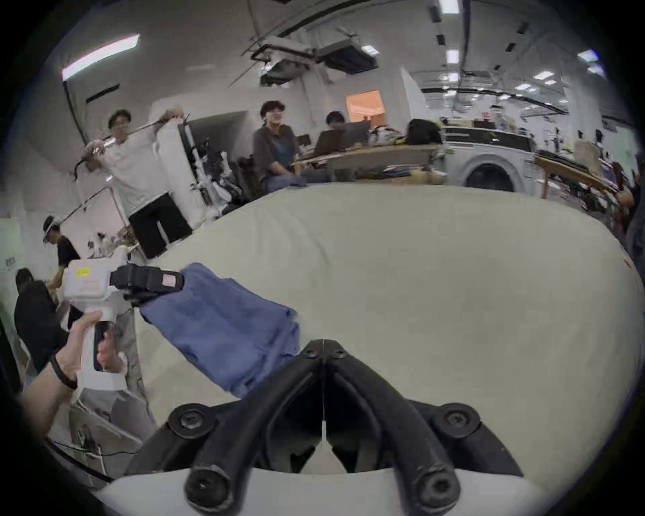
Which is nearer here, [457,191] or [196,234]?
[457,191]

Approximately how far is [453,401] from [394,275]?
0.214 m

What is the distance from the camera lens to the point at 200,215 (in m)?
2.940

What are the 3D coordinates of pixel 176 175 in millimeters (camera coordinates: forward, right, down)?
(2763, -2826, -1608)

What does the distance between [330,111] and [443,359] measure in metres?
6.552

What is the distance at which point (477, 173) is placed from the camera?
0.801 m

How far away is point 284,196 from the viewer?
101.7 cm

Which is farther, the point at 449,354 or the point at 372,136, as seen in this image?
the point at 372,136

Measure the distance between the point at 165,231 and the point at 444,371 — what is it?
173.0 cm

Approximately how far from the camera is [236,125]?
4007 mm

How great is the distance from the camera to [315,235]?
1.621 feet

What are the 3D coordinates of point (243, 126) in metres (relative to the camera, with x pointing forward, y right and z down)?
(3.965, -2.068, -3.471)

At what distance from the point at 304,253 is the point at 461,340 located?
0.346 m

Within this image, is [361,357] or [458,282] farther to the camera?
[458,282]

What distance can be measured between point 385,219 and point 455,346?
1.268 ft

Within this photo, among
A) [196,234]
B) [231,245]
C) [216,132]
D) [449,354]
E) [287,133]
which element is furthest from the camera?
[216,132]

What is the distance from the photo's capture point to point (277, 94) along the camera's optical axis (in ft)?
13.415

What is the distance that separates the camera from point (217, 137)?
443.7 centimetres

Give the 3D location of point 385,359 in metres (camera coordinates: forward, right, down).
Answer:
(0.190, 0.071, 0.115)

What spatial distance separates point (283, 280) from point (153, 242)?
1478 millimetres

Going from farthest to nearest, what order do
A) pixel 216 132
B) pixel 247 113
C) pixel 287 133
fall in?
pixel 216 132, pixel 247 113, pixel 287 133

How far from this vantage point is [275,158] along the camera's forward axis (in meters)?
1.476

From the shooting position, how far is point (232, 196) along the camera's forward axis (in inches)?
103.81
